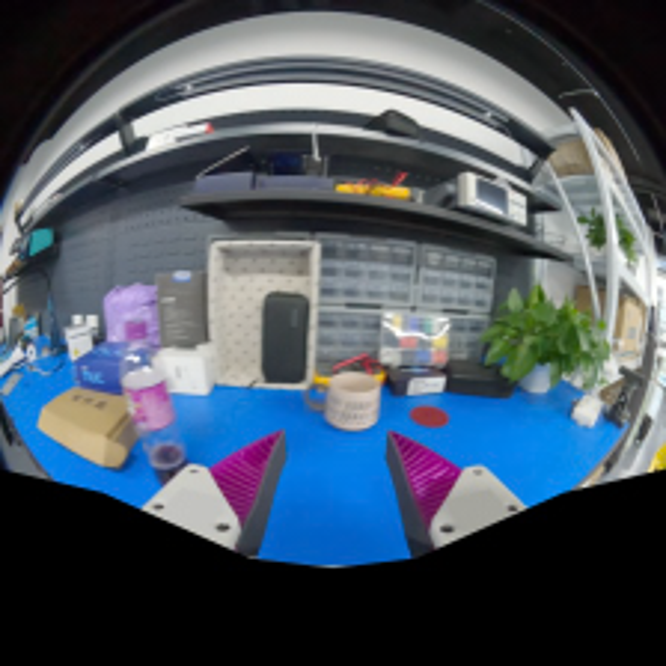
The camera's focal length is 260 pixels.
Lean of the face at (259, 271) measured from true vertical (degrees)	0 deg
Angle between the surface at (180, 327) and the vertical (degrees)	4 deg
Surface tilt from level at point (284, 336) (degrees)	88 deg
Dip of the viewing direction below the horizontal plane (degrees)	14 deg
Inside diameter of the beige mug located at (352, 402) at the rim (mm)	88mm
